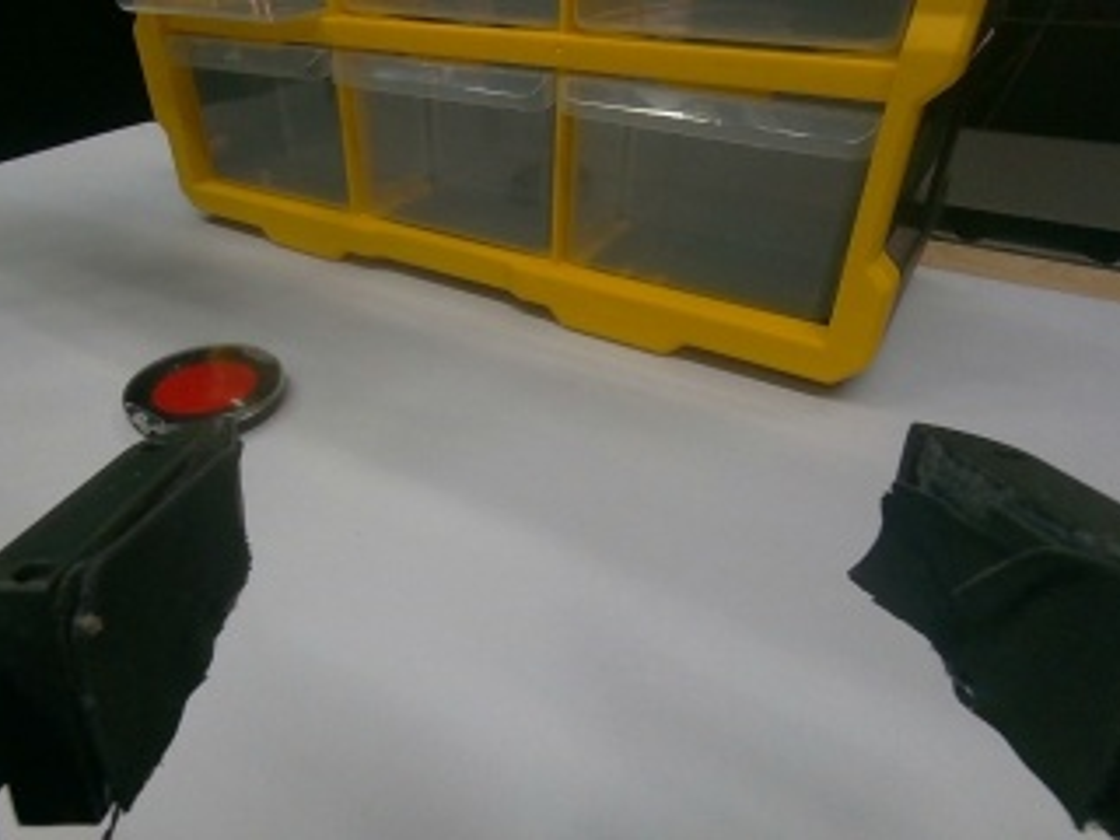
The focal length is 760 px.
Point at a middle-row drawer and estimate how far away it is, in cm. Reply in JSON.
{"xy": [705, 204], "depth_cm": 29.4}
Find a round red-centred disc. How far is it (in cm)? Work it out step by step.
Pixel: (222, 379)
Endpoints: (127, 394), (280, 381)
Apparent size = √((280 − 127)² + (394 − 381)²) = 154 px
Real size ≈ 6.0 cm
Distance = focal length × real size ÷ apparent size = 760 × 6.0 ÷ 154 = 29.6 cm
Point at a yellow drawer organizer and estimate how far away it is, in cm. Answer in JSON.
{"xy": [631, 169], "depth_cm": 30.3}
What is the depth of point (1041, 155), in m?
1.050
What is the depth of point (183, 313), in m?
0.367
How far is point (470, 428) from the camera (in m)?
0.285
